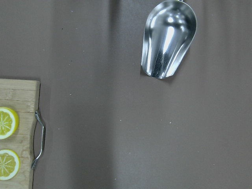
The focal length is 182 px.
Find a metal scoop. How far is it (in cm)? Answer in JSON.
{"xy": [169, 37], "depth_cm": 35.8}
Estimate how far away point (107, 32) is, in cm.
38.9
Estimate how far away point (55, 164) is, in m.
0.38
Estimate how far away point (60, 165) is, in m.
0.38
